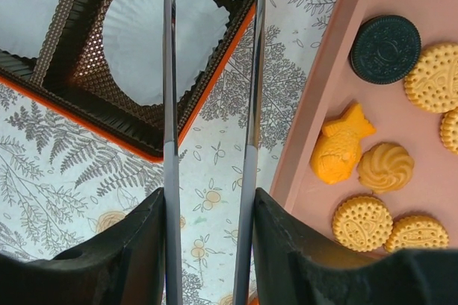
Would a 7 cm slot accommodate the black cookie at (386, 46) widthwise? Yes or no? yes
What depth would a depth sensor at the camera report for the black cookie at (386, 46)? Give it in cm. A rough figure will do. Roughly 22 cm.
